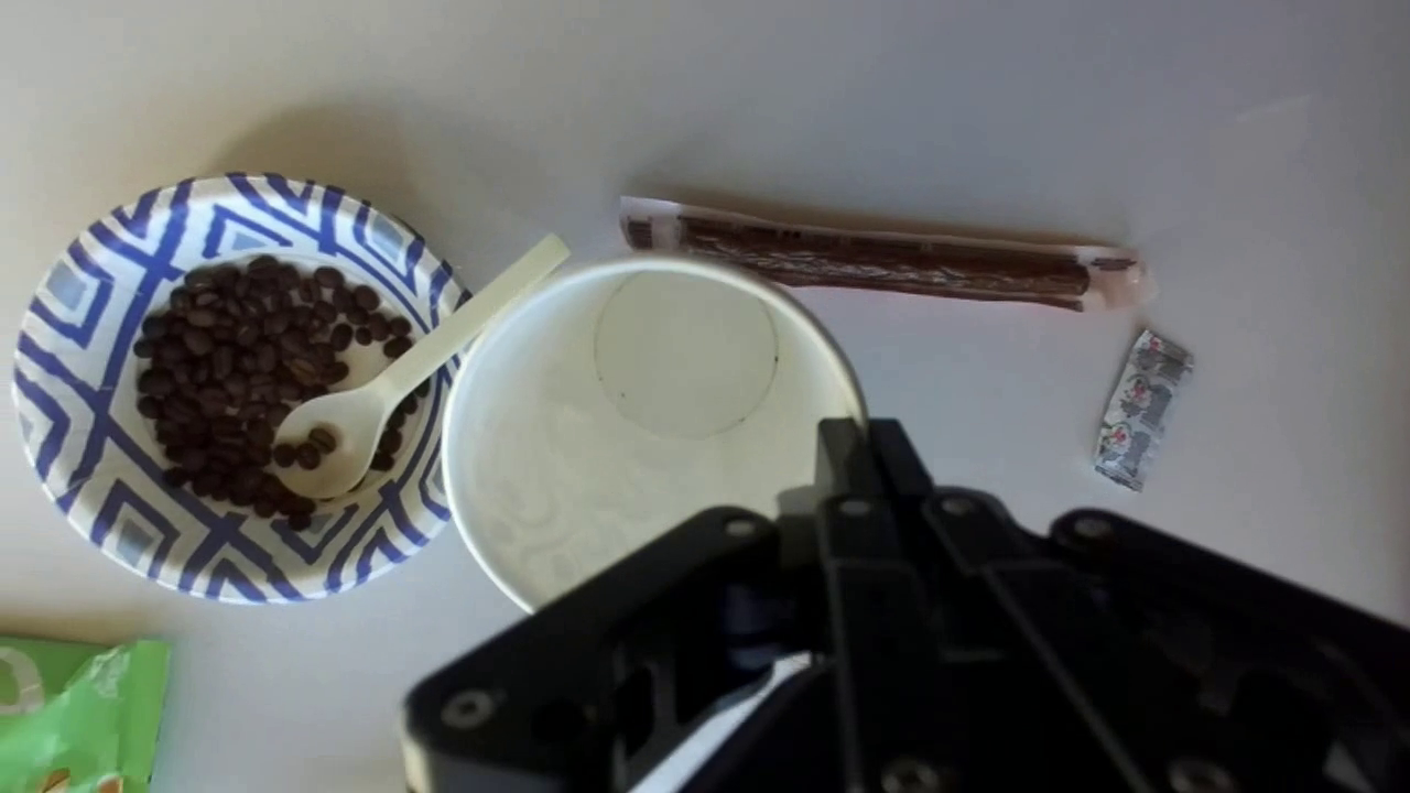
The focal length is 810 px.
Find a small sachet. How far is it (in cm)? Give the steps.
Pixel: (1142, 411)
Opposite edges: (1109, 479), (1169, 340)
Apparent size = √((1169 − 1109)² + (479 − 340)²) = 151 px
True size ≈ 7.5 cm
Distance = focal length × true size / apparent size = 810 × 7.5 / 151 = 40.2 cm
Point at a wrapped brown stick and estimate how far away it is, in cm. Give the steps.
Pixel: (880, 263)
Opposite edges: (878, 291), (884, 231)
Apparent size = √((884 − 878)² + (291 − 231)²) = 60 px
True size ≈ 2.8 cm
Distance = focal length × true size / apparent size = 810 × 2.8 / 60 = 37.8 cm
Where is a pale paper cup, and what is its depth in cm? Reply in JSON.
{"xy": [684, 352], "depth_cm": 22.8}
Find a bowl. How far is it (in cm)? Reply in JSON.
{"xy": [67, 297], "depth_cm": 26.5}
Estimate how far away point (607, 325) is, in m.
0.23
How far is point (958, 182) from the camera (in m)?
0.37
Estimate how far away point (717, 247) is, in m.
0.34
